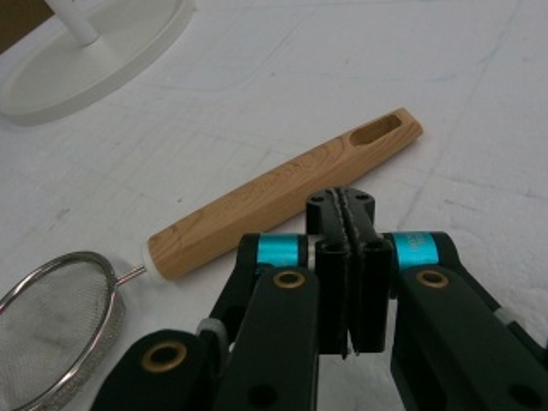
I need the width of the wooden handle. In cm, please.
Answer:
1.9cm
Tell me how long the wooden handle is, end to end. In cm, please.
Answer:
11.9cm
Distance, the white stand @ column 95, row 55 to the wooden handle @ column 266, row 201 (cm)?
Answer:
28.6cm
